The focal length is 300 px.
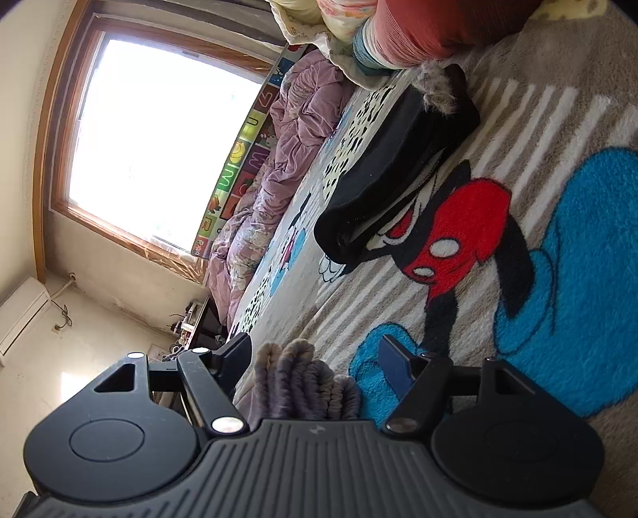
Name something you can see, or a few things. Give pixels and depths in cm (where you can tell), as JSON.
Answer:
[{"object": "bright window", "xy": [152, 136]}, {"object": "folded black garment", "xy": [399, 167], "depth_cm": 23.1}]

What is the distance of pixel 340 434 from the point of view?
0.054 metres

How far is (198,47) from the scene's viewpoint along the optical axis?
48.30 inches

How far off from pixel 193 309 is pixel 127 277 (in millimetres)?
657

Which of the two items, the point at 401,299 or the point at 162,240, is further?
the point at 162,240

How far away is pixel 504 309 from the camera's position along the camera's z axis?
0.106 m

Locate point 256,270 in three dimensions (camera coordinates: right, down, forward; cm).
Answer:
(-27.4, 0.8, 137.8)

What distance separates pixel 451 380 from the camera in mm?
79

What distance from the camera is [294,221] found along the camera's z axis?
2.869 feet

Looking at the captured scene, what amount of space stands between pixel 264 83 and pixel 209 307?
1598 mm

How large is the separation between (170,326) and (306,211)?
6.920 ft

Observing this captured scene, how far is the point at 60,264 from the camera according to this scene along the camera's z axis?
200.6 centimetres

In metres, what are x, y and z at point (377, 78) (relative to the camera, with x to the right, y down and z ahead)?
(0.140, -0.427, 0.556)

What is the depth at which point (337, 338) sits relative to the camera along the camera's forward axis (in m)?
0.251

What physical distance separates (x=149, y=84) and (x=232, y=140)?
716mm

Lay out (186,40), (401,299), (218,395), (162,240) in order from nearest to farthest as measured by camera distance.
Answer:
(218,395) < (401,299) < (186,40) < (162,240)

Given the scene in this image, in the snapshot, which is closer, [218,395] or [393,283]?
[218,395]

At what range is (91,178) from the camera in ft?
5.539
